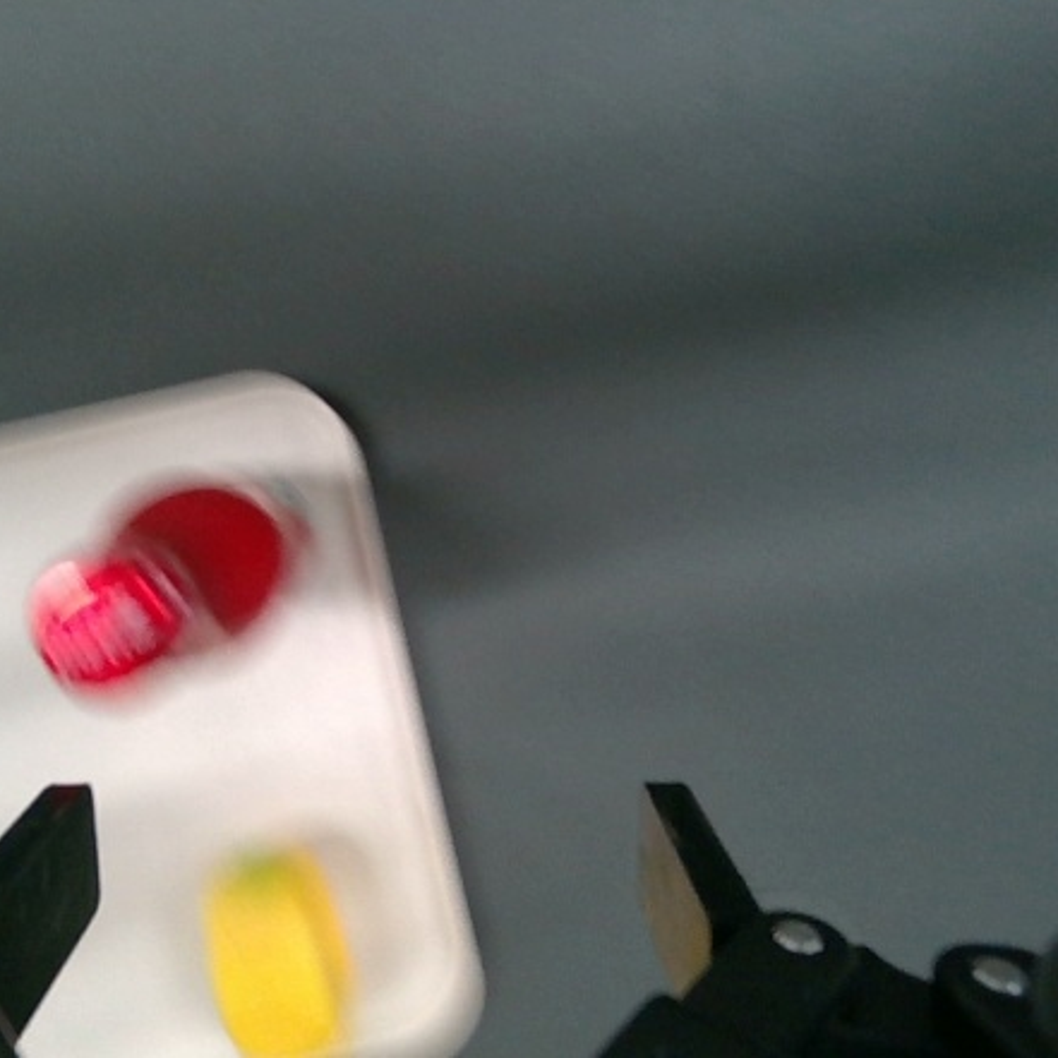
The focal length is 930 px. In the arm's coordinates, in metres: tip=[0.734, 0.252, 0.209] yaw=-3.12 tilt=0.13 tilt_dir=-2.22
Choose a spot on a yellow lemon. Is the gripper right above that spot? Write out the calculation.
Yellow lemon: at (279, 968)
Where the gripper would land: (353, 606)
Gap right in the picture ≈ -0.028 m
Gap up in the picture ≈ -0.115 m
Picture right, in the arm's axes = (cos(yaw), sin(yaw)) = (cos(-3.12), sin(-3.12)) = (-1.000, -0.022)
Picture up, in the arm's axes = (-sin(yaw), cos(yaw)) = (0.022, -1.000)
Move = gap right × picture right + gap up × picture up = -0.028 × (-1.000, -0.022) + (-0.115) × (0.022, -1.000) = (0.025, 0.116) m
Goal = tip + move = (0.734, 0.252) + (0.025, 0.116) = (0.759, 0.368) m
Length of the move = √(0.025² + 0.116²) = 0.119 m
Lined up (within 0.02 m)? 0.119 ≥ 0.02, so no
